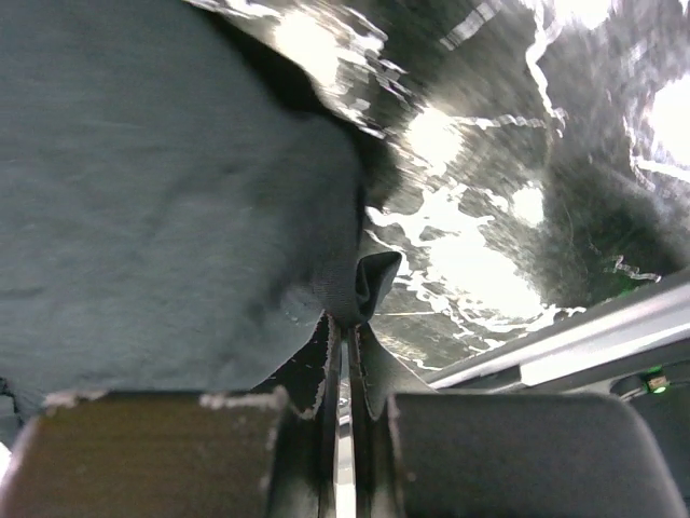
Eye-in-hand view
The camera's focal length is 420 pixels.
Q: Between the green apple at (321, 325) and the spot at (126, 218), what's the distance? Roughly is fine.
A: not in frame
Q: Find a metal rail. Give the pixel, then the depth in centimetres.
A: (561, 345), 24 centimetres
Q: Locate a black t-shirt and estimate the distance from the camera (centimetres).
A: (162, 195), 17 centimetres
